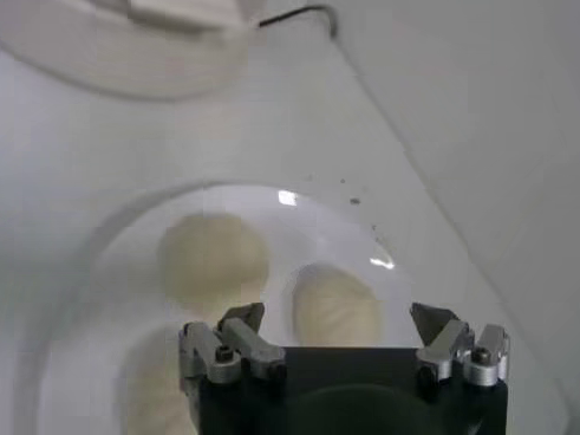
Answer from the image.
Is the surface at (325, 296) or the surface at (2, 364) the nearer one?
the surface at (2, 364)
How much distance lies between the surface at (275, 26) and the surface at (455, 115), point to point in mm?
263 mm
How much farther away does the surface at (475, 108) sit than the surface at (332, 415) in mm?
347 mm
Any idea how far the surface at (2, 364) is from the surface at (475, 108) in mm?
517 mm
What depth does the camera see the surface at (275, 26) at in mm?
507 mm
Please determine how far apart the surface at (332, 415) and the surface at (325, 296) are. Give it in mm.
231 mm
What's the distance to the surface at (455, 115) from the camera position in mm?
497 mm
